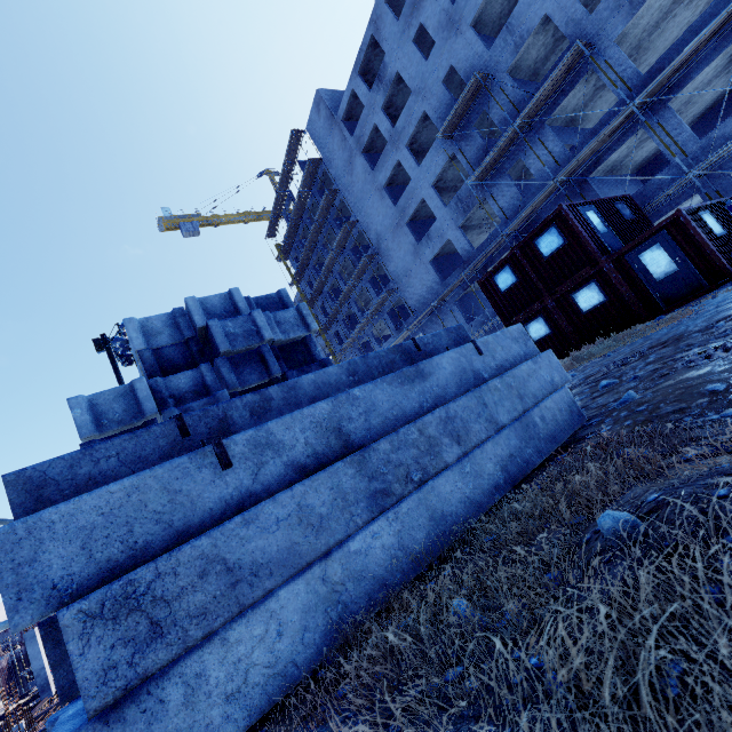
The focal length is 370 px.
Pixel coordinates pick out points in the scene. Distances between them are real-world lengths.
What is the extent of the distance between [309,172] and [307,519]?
42.1 meters

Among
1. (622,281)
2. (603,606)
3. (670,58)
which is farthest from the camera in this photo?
(670,58)

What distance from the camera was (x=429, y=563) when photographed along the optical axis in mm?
2121

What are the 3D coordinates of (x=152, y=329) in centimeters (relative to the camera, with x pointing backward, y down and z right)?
(-382, -38, -223)

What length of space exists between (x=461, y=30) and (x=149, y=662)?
3083 centimetres

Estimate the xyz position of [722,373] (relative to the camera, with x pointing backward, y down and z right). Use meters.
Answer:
(-2.71, 0.05, 2.63)

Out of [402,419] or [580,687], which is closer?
[580,687]

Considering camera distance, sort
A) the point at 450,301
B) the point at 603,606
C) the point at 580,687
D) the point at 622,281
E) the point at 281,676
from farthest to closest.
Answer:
the point at 450,301, the point at 622,281, the point at 281,676, the point at 580,687, the point at 603,606

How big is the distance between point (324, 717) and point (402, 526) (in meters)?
0.96

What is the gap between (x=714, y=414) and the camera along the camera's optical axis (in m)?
2.12

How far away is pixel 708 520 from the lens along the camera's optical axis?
979 mm

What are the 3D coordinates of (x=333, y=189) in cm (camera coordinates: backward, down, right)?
(-3750, -1811, -334)

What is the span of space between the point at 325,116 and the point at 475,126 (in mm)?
17751

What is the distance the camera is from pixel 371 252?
3581 cm

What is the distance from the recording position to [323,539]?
74.6 inches

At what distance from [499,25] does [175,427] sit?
106ft

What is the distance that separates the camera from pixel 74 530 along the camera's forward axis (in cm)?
149

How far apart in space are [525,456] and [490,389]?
0.59m

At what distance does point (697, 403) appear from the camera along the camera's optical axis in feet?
7.74

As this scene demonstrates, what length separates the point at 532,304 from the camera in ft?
51.4

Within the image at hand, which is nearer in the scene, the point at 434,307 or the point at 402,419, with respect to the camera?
the point at 402,419

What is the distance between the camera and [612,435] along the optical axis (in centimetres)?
257

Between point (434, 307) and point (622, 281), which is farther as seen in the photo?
point (434, 307)
